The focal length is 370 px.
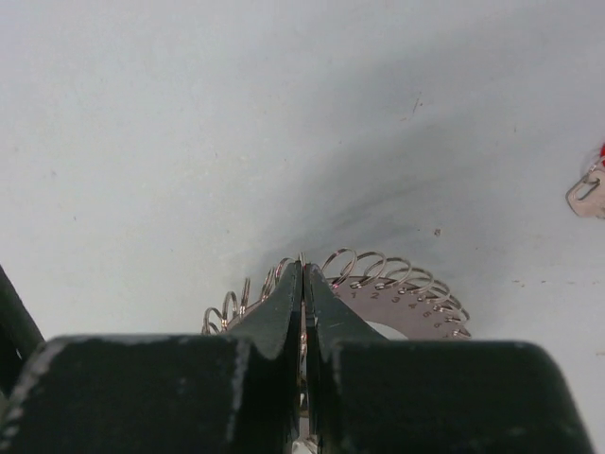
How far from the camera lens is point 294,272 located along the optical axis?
0.13 m

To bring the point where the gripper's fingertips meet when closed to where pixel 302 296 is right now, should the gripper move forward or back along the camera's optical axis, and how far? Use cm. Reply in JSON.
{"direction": "back", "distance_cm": 3.9}

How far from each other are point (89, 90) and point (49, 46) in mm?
28

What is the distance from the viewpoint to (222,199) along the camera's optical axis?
0.21 metres

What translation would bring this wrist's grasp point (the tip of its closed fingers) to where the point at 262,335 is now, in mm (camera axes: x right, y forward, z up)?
(-8, -70, -6)

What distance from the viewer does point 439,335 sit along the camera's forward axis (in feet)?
0.70

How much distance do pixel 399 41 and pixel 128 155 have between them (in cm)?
15.9

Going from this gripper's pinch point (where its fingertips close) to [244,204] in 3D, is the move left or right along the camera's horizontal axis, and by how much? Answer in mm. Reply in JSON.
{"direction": "left", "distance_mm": 34}

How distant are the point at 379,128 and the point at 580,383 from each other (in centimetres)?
21.0

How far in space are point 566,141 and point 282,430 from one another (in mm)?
218

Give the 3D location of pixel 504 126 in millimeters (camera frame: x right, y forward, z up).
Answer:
(108, 201, 56)

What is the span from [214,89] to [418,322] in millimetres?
172

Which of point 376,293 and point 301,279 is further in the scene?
point 376,293

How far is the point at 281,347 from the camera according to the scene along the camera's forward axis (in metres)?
0.07

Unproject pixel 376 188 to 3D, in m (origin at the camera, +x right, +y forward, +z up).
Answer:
(0.039, 0.208, 0.023)

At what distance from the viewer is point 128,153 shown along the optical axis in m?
0.20

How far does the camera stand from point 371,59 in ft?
0.64

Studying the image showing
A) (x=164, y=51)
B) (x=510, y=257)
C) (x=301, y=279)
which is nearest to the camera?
(x=301, y=279)

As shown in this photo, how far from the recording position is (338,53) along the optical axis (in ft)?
0.63

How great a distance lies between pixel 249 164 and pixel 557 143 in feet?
0.56

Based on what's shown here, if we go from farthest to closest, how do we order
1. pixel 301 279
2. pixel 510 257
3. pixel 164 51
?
pixel 510 257, pixel 164 51, pixel 301 279

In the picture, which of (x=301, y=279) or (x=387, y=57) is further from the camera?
(x=387, y=57)

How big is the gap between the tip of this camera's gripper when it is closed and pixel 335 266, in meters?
0.07

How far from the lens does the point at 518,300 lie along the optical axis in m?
0.22

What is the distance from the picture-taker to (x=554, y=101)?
19.8 centimetres

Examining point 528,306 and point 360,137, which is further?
point 528,306

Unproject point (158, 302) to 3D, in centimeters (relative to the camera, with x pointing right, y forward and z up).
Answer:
(-9.0, 22.4, -4.4)
